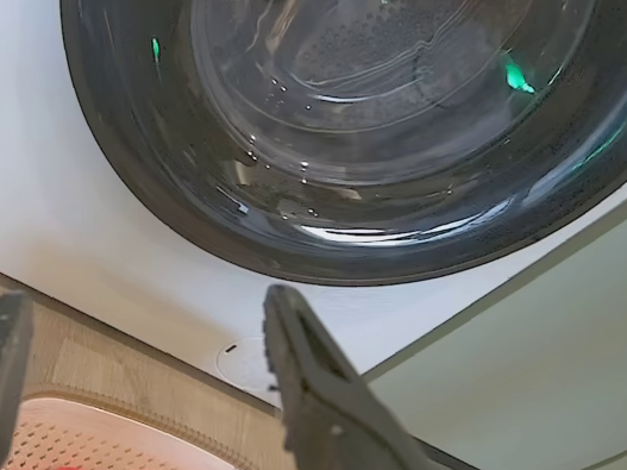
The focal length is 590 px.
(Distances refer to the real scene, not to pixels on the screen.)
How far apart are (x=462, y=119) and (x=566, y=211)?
117mm

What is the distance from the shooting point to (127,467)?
1.710 feet

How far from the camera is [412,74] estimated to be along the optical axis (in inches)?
20.62

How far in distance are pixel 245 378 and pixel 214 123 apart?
0.39 meters

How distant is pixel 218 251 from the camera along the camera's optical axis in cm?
56.6

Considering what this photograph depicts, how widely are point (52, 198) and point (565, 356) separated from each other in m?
0.64

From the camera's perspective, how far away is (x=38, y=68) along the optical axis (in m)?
0.46

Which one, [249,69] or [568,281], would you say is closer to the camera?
[249,69]

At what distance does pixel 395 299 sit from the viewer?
0.68m

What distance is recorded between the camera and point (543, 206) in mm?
558

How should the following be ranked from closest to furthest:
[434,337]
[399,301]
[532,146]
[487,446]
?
[532,146]
[399,301]
[434,337]
[487,446]

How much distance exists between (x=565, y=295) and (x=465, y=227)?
0.22 metres

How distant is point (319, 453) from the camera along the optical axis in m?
0.08

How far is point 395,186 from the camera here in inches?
22.17

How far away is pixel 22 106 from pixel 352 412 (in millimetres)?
501

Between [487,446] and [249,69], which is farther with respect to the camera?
[487,446]

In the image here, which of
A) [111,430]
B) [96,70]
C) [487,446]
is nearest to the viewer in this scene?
[96,70]

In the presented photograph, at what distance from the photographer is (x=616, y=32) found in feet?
1.59

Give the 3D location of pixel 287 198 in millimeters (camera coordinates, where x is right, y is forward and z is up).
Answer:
(-25, 551, 34)

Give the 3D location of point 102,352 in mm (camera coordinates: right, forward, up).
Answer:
(-255, 686, -146)

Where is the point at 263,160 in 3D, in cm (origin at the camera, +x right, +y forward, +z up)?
(-4.6, 53.8, 6.8)

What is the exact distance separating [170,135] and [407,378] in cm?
47.9

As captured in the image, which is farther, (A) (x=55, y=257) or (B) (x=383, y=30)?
(A) (x=55, y=257)
